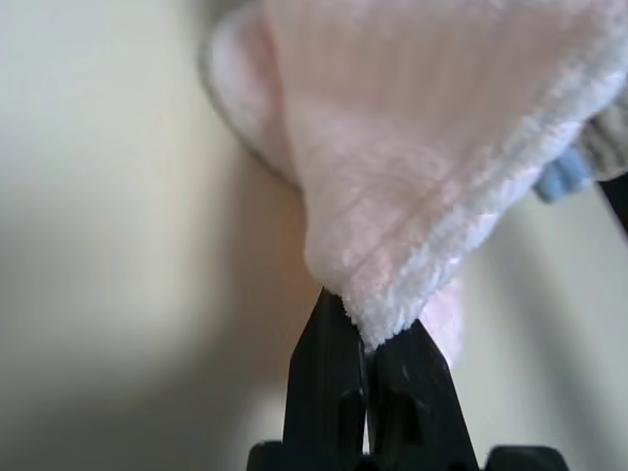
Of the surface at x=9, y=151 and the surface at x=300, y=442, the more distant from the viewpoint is the surface at x=9, y=151.
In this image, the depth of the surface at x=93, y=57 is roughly 13.1 cm.
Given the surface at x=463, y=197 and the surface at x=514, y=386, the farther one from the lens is the surface at x=514, y=386.
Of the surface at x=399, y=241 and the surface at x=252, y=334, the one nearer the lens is the surface at x=399, y=241.
